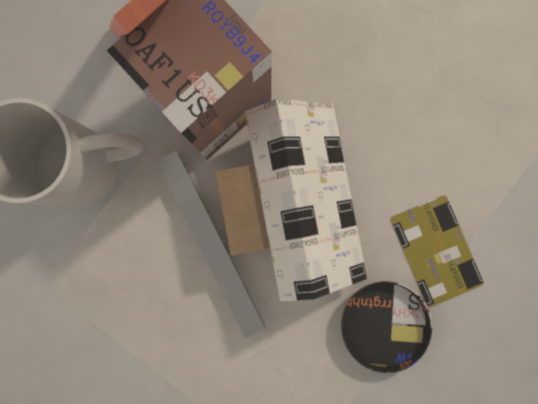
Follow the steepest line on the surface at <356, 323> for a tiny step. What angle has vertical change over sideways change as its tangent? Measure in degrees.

0°

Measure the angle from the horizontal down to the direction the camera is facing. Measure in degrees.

87°

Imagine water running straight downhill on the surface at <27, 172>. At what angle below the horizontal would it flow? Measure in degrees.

90°

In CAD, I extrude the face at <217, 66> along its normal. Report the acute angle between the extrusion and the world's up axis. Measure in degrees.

0°

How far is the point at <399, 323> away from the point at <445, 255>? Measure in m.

0.072 m

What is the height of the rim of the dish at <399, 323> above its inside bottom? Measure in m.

0.011 m

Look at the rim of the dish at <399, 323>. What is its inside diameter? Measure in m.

0.075 m

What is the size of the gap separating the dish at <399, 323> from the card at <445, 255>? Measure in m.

0.005 m

